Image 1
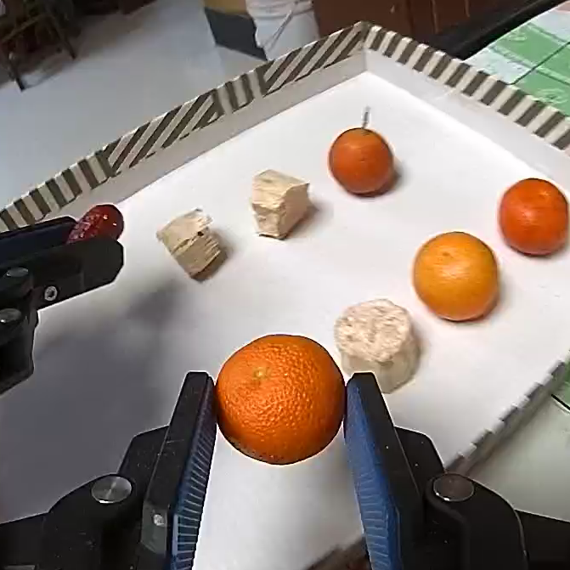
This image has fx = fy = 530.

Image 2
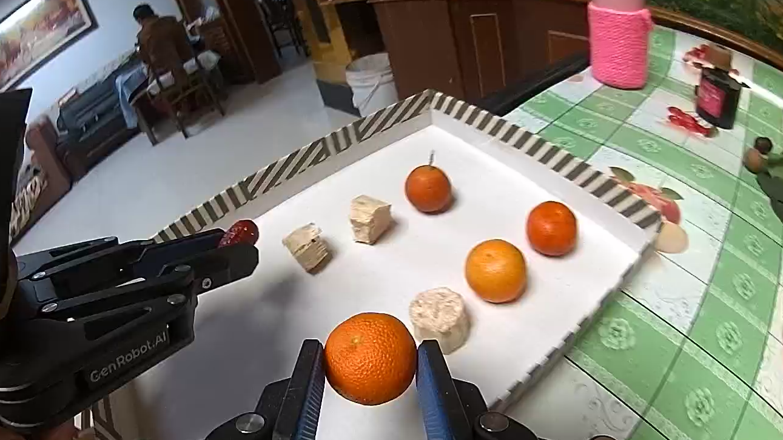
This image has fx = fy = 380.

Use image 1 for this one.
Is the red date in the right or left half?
Left
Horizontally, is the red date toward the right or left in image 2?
Left
